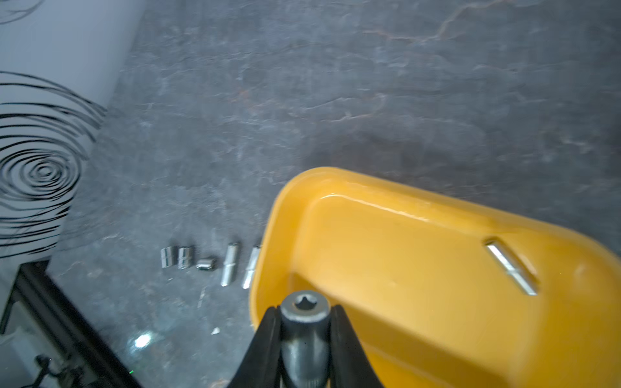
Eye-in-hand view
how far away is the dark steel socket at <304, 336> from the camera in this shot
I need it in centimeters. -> Roughly 7.7 centimeters.
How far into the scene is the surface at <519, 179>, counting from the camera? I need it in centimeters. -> Somewhere near 19.6 centimeters.
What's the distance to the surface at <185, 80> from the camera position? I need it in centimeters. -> It's roughly 33.7 centimeters from the lens.
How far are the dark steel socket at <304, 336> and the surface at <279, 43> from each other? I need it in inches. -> Around 12.5 inches.
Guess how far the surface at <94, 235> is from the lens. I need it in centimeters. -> It's about 37.5 centimeters away.
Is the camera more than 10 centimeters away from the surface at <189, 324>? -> Yep.
